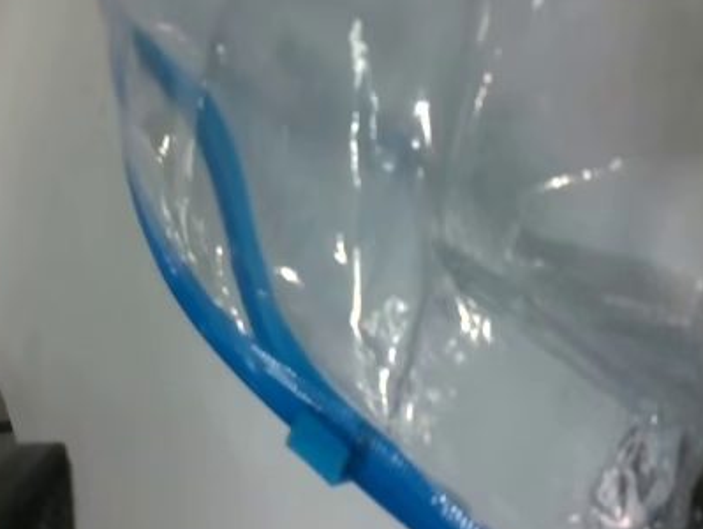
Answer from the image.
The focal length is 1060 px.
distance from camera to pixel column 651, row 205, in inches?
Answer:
Approx. 5.8 in
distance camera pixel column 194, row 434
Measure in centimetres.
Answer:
Approx. 27.7 cm
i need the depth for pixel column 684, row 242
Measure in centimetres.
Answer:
Approx. 14.2 cm
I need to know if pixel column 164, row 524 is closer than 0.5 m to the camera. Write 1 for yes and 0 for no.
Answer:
1
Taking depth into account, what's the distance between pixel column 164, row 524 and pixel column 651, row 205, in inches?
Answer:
Approx. 7.4 in
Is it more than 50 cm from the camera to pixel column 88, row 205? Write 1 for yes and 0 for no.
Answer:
0
